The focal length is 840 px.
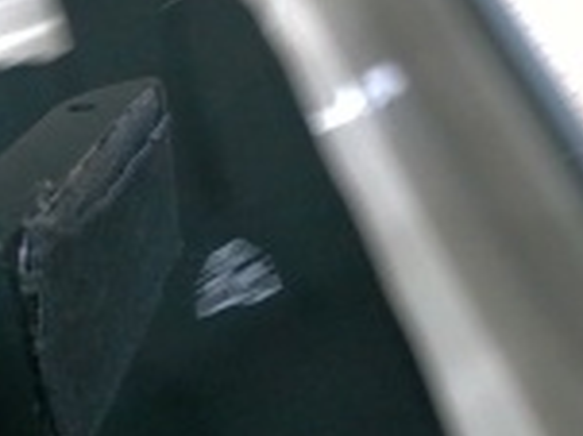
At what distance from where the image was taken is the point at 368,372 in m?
0.208

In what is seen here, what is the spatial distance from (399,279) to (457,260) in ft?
0.052

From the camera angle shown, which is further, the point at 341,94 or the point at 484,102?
the point at 341,94

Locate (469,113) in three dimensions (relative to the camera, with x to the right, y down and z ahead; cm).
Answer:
(3.7, -2.2, 16.9)

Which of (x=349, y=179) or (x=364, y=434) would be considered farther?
(x=349, y=179)

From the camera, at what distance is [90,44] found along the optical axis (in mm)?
233

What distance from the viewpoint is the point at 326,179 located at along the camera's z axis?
22.3 centimetres

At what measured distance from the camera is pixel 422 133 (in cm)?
20.4

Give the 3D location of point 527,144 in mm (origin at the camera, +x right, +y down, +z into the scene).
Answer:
(43, -13, 148)

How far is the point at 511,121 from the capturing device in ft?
0.490

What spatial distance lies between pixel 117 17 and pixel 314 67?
0.181 ft

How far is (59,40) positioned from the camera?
9.27 inches

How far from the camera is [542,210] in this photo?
154mm

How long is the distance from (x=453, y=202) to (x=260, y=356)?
0.197 feet

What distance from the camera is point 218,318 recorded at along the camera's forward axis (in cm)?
21.2

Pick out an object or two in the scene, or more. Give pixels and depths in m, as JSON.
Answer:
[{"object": "tray", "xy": [445, 44], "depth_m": 0.165}]

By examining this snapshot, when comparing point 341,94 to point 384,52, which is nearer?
point 384,52

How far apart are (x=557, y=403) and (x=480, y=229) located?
44mm
